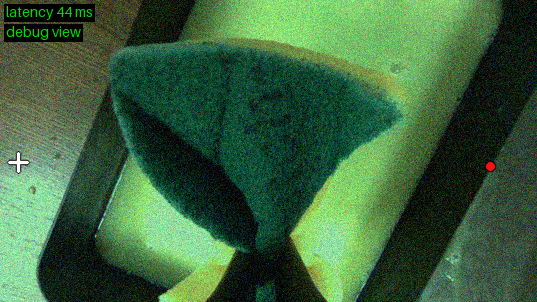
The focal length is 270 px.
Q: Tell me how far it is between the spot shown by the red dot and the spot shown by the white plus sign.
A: 270 mm
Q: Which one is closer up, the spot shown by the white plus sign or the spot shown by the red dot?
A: the spot shown by the red dot
